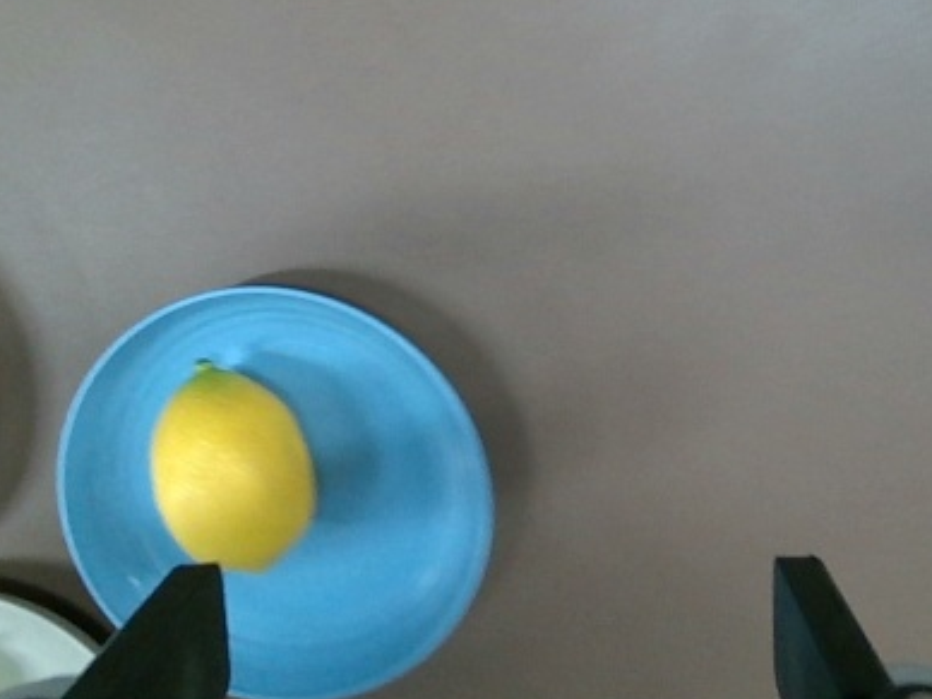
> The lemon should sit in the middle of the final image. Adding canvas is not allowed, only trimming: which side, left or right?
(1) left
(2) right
2
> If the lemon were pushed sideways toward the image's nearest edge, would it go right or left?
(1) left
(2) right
1
